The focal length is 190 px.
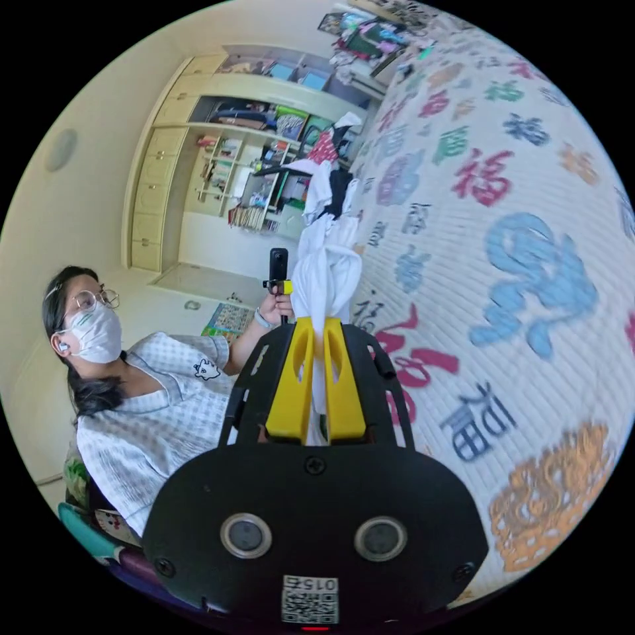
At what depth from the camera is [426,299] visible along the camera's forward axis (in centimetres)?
27.6

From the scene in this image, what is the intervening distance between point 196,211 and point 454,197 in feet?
11.121

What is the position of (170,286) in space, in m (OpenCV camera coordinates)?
(-2.156, -0.549, 2.183)

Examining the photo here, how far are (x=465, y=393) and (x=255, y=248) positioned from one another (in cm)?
319.4

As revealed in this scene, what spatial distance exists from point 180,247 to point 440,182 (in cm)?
369.7

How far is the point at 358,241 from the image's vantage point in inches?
21.66

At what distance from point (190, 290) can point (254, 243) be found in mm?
1240

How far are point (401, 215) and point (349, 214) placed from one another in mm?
342

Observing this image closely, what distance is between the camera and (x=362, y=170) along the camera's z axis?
61.6 cm

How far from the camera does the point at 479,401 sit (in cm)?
16.3

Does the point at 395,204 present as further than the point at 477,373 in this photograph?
Yes

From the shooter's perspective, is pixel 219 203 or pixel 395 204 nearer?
pixel 395 204

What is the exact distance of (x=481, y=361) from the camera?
0.570 feet

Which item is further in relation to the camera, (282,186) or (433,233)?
(282,186)

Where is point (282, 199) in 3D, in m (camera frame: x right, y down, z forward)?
(-0.493, -1.673, 2.171)

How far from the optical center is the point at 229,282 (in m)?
2.828

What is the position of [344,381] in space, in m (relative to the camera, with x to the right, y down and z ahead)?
(0.011, 0.025, 0.078)

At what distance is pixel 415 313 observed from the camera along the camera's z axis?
11.62 inches

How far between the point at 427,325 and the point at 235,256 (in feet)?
10.651

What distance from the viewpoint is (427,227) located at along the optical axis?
11.44 inches

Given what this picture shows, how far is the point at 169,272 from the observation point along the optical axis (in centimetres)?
241.8

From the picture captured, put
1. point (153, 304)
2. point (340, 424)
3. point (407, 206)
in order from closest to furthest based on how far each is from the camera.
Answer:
point (340, 424)
point (407, 206)
point (153, 304)

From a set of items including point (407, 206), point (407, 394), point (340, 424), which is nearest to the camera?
point (340, 424)
